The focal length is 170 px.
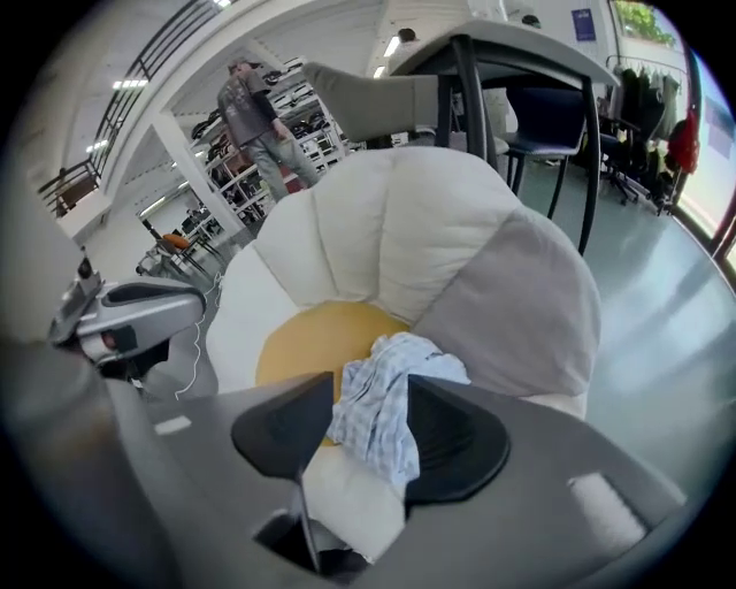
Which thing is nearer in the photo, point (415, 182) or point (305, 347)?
point (415, 182)

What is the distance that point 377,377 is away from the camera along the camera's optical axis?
0.201 m

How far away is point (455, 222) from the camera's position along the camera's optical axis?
239mm

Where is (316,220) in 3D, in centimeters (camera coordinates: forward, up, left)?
(42.2, 18.2, 13.9)

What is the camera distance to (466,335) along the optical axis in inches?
8.82

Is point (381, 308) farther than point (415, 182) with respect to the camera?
Yes

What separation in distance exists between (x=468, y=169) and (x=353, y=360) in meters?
0.407

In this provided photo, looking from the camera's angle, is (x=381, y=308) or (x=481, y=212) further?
(x=381, y=308)

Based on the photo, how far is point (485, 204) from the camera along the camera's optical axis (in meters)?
0.216

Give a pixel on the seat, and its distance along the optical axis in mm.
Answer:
[380,230], 342 mm

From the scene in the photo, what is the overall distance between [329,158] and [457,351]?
2.649m

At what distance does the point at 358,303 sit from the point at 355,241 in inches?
6.17

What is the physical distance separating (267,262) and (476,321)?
527mm

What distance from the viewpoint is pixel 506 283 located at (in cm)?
19.6

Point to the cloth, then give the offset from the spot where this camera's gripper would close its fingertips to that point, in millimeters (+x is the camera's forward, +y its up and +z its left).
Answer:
(385, 405), offset (59, -70, -23)

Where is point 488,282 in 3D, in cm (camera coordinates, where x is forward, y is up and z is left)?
(21.7, 1.1, -16.6)

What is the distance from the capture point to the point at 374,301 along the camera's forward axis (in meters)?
0.426

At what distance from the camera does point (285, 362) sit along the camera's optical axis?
0.373 meters

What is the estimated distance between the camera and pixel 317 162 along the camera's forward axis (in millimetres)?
2027
